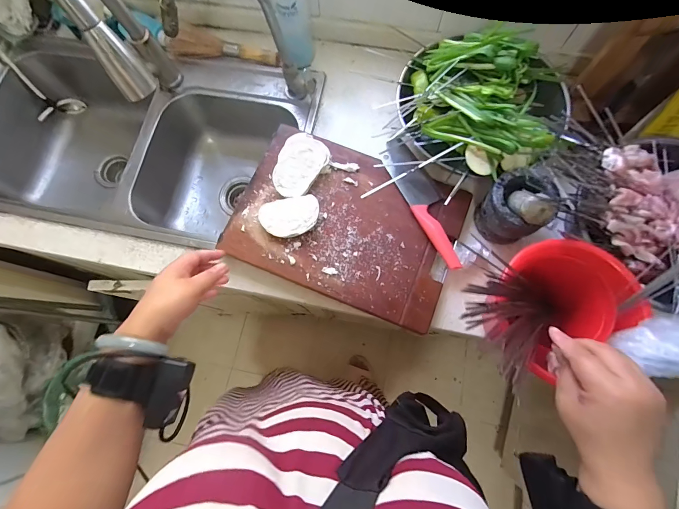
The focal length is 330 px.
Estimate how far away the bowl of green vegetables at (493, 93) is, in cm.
59.2
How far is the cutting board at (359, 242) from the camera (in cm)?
60.8
